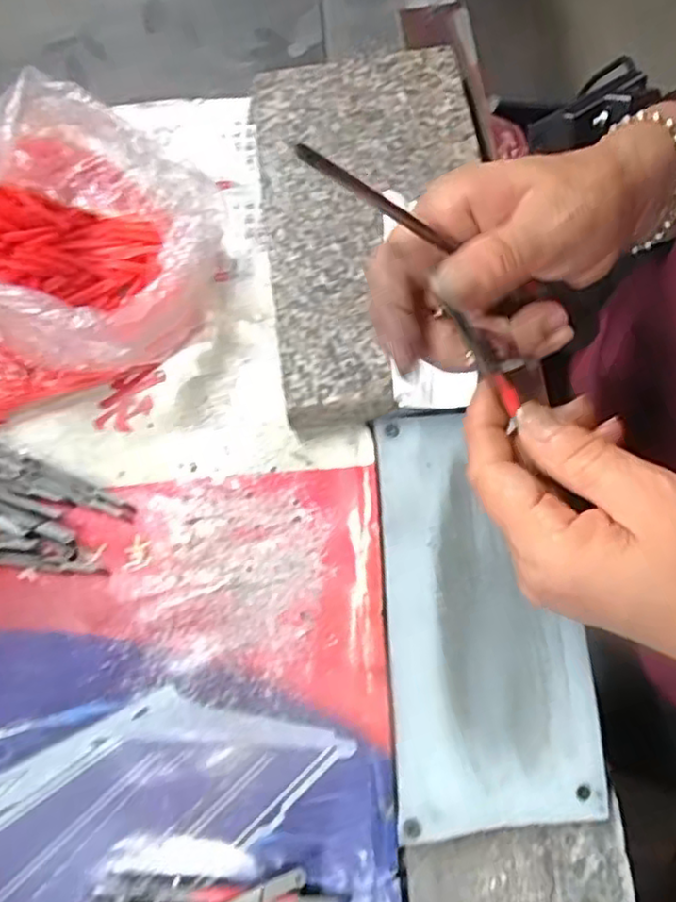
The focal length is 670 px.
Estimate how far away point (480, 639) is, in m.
0.32
